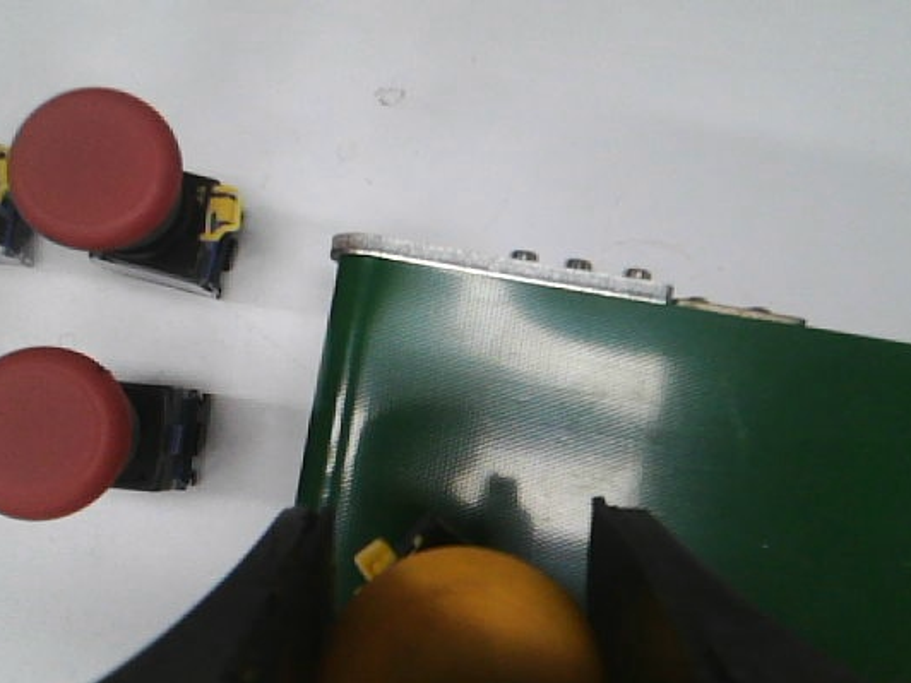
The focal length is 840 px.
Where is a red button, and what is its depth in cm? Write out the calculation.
Pixel: (40, 420)
Edges: (41, 348), (41, 519)
Size in the image = 519 - 348 = 171 px
True size: about 3.7 cm
Distance from the camera = focal length * true size / size in the image = 840 * 3.7 / 171 = 18.2 cm
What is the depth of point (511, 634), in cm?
10.8
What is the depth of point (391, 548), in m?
0.187
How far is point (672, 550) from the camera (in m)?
0.108
